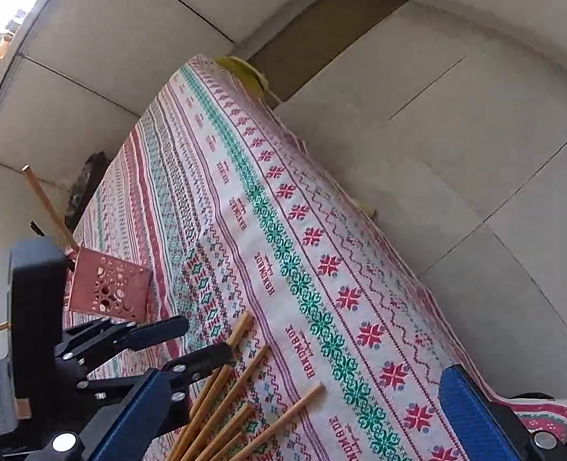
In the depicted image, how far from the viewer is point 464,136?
51.4cm

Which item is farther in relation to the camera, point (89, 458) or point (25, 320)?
point (25, 320)

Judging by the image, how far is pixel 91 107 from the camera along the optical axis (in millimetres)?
940

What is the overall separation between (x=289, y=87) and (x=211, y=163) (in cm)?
60.8

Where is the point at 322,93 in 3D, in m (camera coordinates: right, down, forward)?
(0.092, -0.347, 0.786)

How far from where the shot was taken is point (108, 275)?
0.338m

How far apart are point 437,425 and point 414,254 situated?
39.5cm

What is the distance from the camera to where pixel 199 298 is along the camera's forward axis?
0.300 metres

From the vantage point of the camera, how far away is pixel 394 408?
0.156 meters

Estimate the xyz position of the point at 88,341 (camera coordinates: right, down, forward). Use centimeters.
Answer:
(-14.5, 7.5, 20.4)

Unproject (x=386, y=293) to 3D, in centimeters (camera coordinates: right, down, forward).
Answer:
(6.4, 3.8, 19.8)

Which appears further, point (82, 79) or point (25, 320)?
point (82, 79)

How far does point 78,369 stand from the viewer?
0.556 ft

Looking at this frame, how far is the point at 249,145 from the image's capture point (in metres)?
0.336

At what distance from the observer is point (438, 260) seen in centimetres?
47.6

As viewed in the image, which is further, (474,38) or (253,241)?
(474,38)

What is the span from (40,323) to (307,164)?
0.267 meters

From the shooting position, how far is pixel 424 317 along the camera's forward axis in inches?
7.89

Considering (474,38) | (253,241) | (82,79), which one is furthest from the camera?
(82,79)

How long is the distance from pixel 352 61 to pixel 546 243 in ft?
2.056

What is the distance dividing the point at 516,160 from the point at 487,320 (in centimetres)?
26.6

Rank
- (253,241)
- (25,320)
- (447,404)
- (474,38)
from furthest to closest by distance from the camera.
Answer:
(474,38) → (253,241) → (25,320) → (447,404)

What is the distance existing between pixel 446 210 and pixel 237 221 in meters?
0.362
